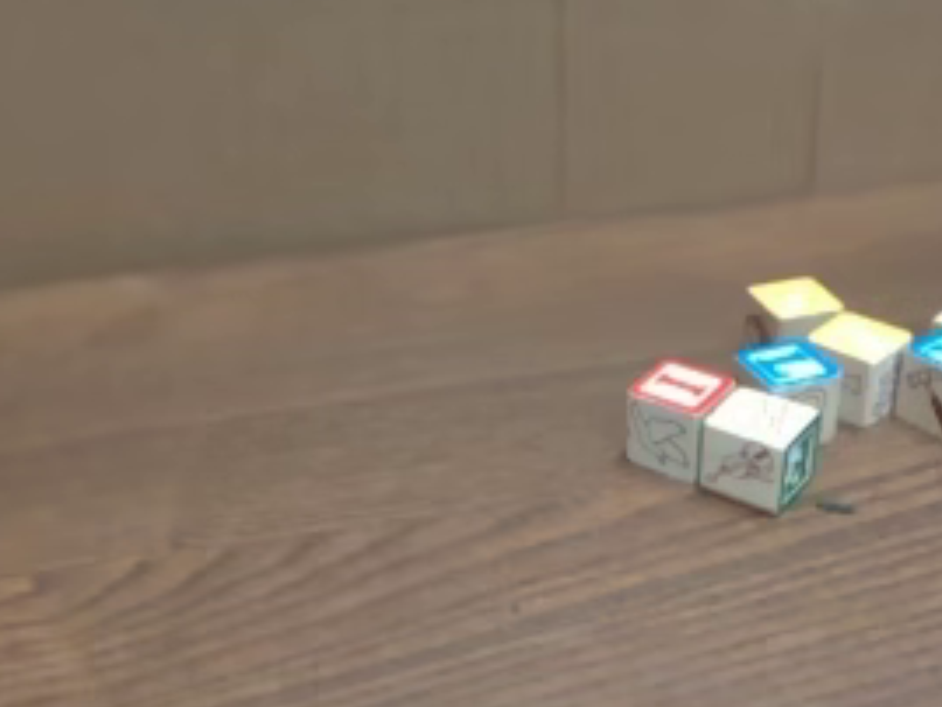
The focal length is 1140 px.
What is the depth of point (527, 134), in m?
0.622
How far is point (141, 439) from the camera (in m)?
0.467
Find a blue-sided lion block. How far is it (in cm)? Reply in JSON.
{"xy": [793, 369], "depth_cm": 42.1}
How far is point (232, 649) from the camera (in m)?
0.354
